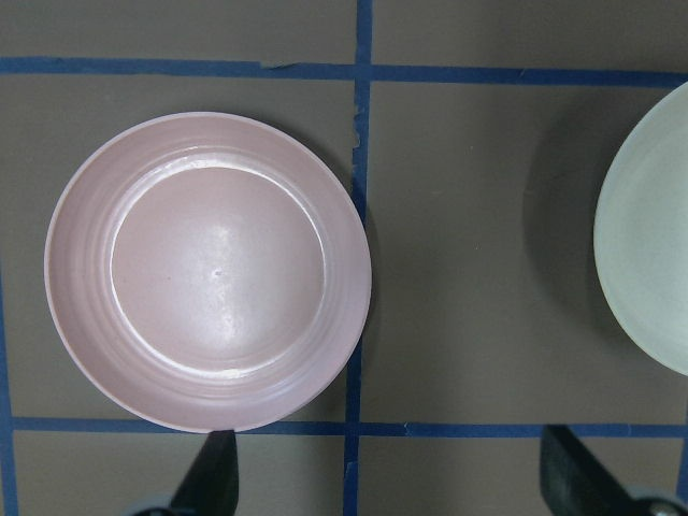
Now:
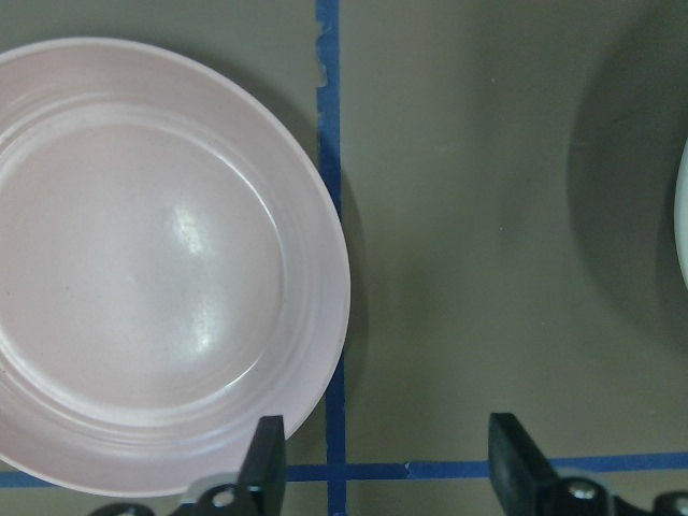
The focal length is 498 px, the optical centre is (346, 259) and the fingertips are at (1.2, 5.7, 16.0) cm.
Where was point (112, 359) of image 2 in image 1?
[195, 332]
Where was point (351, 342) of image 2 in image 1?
[368, 327]
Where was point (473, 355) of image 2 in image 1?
[456, 341]
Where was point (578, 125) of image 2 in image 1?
[529, 179]
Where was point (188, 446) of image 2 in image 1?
[246, 399]
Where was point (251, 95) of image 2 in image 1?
[311, 151]
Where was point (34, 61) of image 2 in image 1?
[168, 125]
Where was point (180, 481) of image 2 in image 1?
[240, 423]
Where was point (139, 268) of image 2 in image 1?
[221, 266]
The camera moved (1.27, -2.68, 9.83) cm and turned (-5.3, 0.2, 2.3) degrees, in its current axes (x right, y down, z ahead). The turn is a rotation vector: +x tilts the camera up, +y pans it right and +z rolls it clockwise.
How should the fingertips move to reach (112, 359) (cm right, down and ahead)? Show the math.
In image 1: (195, 332)
Lens distortion: small
Without the rotation = (195, 332) rotated by (5.3, -0.2, -2.3) degrees = (197, 291)
Disparity in x = 197 - 112 = 85 px
Pixels from centre = 197 - 346 = -149 px
Depth = (focal length * move right - pixels from centre * move ahead) / disparity = (498 * 1.27 - (-149) * 9.83) / 85 = (632.46 - (-1464.67)) / 85 = 2097.13 / 85 = 24.7 cm
Right of the camera = (x - centre x) * depth / focal length = (112 - 346) * 24.7 / 498 = -11.6 cm
Down from the camera = (y - centre y) * depth / focal length = (359 - 259) * 24.7 / 498 = 5.0 cm
From the fingertips = (right, down, depth) - fingertips = (-11.6, 5.0, 24.7) - (1.2, 5.7, 16.0) = (-12.8, -0.7, 8.7) cm
Between the fingers? no
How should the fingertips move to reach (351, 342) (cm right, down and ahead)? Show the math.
In image 1: (368, 327)
Lens distortion: small
Without the rotation = (368, 327) rotated by (5.3, -0.2, -2.3) degrees = (368, 280)
Disparity in y = 280 - 342 = -62 px
Pixels from centre = 280 - 259 = 21 px
Depth = (focal length * move down - pixels from centre * move ahead) / disparity = (498 * (-2.68) - 21 * 9.83) / (-62) = (-1334.64 - 206.43) / (-62) = -1541.07 / (-62) = 24.9 cm
Right of the camera = (x - centre x) * depth / focal length = (351 - 346) * 24.9 / 498 = 0.2 cm
Down from the camera = (y - centre y) * depth / focal length = (342 - 259) * 24.9 / 498 = 4.1 cm
From the fingertips = (right, down, depth) - fingertips = (0.2, 4.1, 24.9) - (1.2, 5.7, 16.0) = (-1.0, -1.6, 8.9) cm
Between the fingers? no
